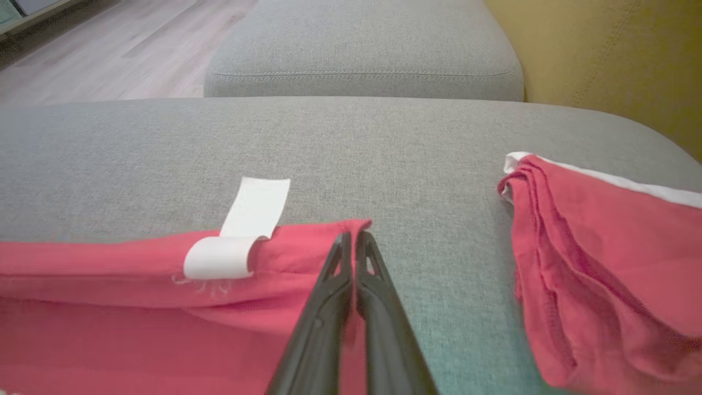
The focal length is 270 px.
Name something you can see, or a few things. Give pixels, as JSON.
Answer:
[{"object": "garment", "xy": [109, 306]}]

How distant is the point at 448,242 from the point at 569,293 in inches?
2.59

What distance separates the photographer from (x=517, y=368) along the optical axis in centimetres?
13.0

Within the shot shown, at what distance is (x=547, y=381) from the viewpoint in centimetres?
10.8

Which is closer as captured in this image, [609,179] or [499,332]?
[499,332]

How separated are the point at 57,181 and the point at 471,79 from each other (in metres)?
0.50

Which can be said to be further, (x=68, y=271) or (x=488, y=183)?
(x=488, y=183)

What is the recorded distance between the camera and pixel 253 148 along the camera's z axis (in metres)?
0.23

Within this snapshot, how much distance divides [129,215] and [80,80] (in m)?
1.66

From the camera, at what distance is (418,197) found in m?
0.19

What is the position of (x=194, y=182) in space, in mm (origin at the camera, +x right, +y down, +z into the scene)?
(-121, -28, 206)

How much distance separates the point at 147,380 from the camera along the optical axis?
0.13 metres

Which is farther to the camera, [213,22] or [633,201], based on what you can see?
[213,22]

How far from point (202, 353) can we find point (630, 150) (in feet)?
1.25

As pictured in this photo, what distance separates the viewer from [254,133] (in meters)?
0.25

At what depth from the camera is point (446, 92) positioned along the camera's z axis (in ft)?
1.36

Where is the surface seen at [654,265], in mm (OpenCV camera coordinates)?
(124, 19, 104)

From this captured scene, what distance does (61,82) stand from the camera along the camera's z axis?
48.14 inches
